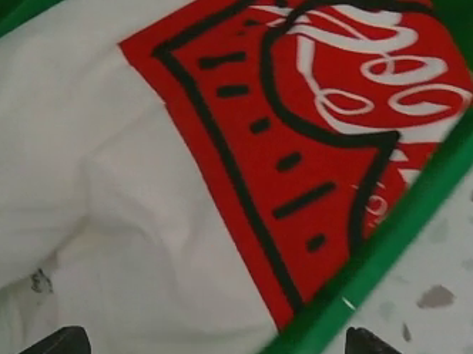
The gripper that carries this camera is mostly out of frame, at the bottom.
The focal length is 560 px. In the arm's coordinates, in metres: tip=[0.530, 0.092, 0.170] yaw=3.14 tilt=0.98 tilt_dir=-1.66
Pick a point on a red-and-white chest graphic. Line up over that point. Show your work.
Red-and-white chest graphic: at (322, 74)
Spot straight below the gripper: (195, 334)
Offset right in the image ≈ 0.060 m
Offset up in the image ≈ 0.125 m
Image right, in the arm's axes = (cos(yaw), sin(yaw)) = (cos(3.14), sin(3.14)) = (-1.000, 0.002)
Image up, in the arm's axes = (-sin(yaw), cos(yaw)) = (-0.002, -1.000)
Move = offset right × image right + offset up × image up = 0.060 × (-1.000, 0.002) + 0.125 × (-0.002, -1.000) = (-0.060, -0.125) m
Target = tip + move = (0.530, 0.092) + (-0.060, -0.125) = (0.470, -0.033) m
Length of the move = √((-0.060)² + (-0.125)²) = 0.139 m
Already lined up (within 0.02 m)? 0.139 ≥ 0.02, so no
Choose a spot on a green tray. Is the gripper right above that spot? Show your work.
Green tray: at (450, 145)
Spot straight below the gripper: (195, 334)
Offset right in the image ≈ 0.122 m
Offset up in the image ≈ 0.091 m
Image right, in the arm's axes = (cos(yaw), sin(yaw)) = (cos(3.14), sin(3.14)) = (-1.000, 0.002)
Image up, in the arm's axes = (-sin(yaw), cos(yaw)) = (-0.002, -1.000)
Move = offset right × image right + offset up × image up = 0.122 × (-1.000, 0.002) + 0.091 × (-0.002, -1.000) = (-0.122, -0.091) m
Target = tip + move = (0.530, 0.092) + (-0.122, -0.091) = (0.408, 0.001) m
Length of the move = √((-0.122)² + (-0.091)²) = 0.152 m
Lined up (within 0.02 m)? 0.152 ≥ 0.02, so no
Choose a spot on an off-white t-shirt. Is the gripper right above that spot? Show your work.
Off-white t-shirt: at (37, 189)
Spot straight below the gripper: (195, 334)
Offset right in the image ≈ -0.071 m
Offset up in the image ≈ 0.064 m
Image right, in the arm's axes = (cos(yaw), sin(yaw)) = (cos(3.14), sin(3.14)) = (-1.000, 0.002)
Image up, in the arm's axes = (-sin(yaw), cos(yaw)) = (-0.002, -1.000)
Move = offset right × image right + offset up × image up = -0.071 × (-1.000, 0.002) + 0.064 × (-0.002, -1.000) = (0.071, -0.064) m
Target = tip + move = (0.530, 0.092) + (0.071, -0.064) = (0.601, 0.028) m
Length of the move = √(0.071² + (-0.064)²) = 0.096 m
Lined up (within 0.02 m)? 0.096 ≥ 0.02, so no
